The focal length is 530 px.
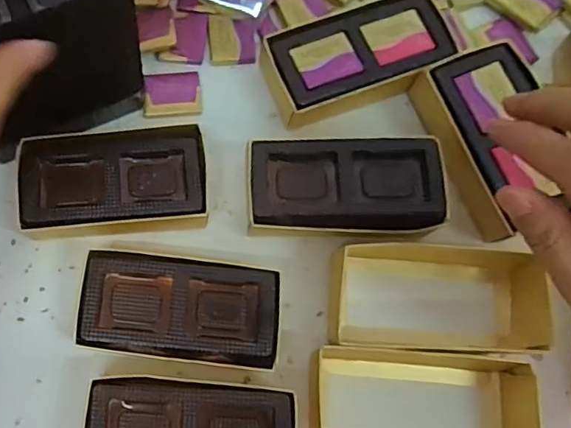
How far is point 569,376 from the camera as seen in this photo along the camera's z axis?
35.3cm

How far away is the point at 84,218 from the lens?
30.6 cm

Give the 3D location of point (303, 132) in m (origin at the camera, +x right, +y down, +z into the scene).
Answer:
(0.009, -0.054, 0.377)

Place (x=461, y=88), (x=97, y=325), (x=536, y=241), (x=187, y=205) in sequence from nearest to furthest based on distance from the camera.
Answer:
(x=536, y=241) → (x=97, y=325) → (x=187, y=205) → (x=461, y=88)

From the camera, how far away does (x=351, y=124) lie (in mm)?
381

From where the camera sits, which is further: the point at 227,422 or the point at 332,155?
the point at 332,155

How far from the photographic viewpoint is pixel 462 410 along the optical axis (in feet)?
1.112

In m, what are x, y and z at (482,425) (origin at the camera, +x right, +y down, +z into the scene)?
(0.111, 0.125, 0.336)

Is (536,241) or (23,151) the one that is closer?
(536,241)

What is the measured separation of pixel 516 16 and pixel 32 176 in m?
0.350

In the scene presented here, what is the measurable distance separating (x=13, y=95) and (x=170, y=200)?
12.2cm

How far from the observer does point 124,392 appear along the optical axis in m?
0.274

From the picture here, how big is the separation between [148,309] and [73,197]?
8.4 centimetres

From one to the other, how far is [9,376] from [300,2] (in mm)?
320

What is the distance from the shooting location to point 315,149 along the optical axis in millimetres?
338

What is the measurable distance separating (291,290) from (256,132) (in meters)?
0.112

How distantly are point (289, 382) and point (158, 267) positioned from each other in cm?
10.6

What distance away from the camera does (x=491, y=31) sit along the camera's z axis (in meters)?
0.421

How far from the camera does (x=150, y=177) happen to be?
1.051 feet

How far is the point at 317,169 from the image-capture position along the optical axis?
13.25 inches

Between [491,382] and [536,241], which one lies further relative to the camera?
[491,382]

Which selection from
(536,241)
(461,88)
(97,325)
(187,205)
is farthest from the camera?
(461,88)

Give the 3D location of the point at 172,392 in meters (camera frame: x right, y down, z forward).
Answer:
(-0.063, 0.100, 0.282)
